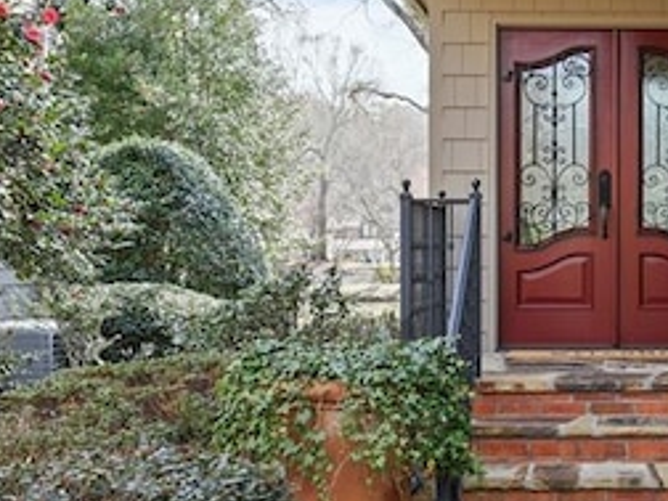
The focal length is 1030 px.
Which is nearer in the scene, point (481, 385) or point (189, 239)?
point (481, 385)

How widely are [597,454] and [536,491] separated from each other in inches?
14.7

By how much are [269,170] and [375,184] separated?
8.83 metres

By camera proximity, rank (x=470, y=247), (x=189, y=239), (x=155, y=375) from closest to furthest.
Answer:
(x=470, y=247), (x=155, y=375), (x=189, y=239)

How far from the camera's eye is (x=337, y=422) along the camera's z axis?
3354 mm

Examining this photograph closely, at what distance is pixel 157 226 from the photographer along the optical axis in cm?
910

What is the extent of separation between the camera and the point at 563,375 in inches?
186

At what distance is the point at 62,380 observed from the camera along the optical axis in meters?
5.63

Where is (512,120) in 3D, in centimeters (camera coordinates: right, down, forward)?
(104, -76, 596)

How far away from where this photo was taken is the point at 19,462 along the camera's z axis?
353 centimetres

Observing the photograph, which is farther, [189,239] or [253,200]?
[253,200]

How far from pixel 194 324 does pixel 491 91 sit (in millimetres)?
2792

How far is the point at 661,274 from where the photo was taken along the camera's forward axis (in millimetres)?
5786

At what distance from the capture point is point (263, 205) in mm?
12404

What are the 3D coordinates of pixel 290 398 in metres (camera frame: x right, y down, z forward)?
(-0.13, 0.48, 3.39)

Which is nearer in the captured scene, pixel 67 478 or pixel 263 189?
pixel 67 478

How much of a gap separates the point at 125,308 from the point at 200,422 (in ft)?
9.08

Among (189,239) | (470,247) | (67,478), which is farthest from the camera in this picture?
(189,239)

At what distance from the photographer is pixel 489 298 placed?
595 centimetres

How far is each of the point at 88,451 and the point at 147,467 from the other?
0.44 m

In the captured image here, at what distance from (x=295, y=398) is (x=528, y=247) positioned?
2.89 m

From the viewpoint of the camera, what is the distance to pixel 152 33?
1162 cm

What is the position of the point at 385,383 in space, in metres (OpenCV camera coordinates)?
(0.17, 0.43, 3.38)
